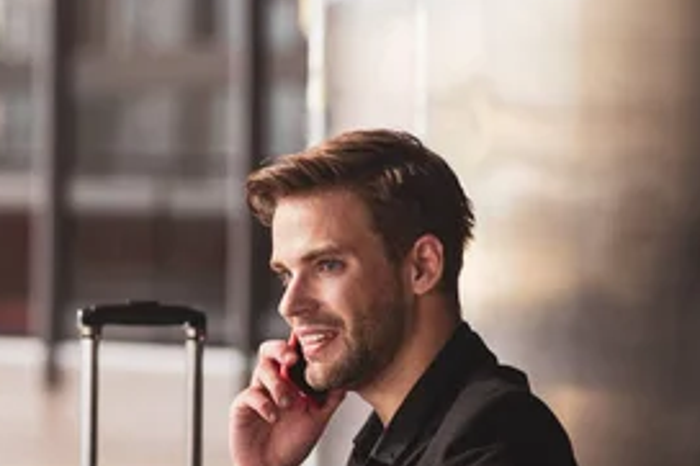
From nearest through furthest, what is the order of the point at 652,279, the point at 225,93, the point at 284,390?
the point at 284,390, the point at 652,279, the point at 225,93

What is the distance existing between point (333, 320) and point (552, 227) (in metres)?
4.54

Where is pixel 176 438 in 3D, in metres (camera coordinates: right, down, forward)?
(-1.12, 1.32, 24.65)

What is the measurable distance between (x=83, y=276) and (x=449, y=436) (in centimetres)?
2865

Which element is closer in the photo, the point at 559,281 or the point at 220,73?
the point at 559,281

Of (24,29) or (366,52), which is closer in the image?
(366,52)

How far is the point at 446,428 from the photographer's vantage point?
5784 mm

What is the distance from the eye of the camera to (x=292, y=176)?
5.83 m

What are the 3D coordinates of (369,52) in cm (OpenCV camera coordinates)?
(5, -51, 1087)

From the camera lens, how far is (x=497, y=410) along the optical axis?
5.71m

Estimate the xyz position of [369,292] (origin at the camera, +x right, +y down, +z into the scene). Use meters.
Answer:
(0.03, 0.09, 5.87)

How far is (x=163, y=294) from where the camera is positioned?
34070 mm

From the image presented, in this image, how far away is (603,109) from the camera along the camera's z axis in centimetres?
1036

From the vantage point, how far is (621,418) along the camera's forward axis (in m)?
10.4

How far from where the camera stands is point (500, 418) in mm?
5699

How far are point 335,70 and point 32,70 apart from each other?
2342cm

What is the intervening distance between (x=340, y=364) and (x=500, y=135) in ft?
14.9

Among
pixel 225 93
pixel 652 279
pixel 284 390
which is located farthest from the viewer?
pixel 225 93

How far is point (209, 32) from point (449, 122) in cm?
2346

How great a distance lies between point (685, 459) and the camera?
10418 millimetres

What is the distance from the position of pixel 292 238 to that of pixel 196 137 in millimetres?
28099

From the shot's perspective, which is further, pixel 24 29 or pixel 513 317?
pixel 24 29

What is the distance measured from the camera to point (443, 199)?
19.4 ft
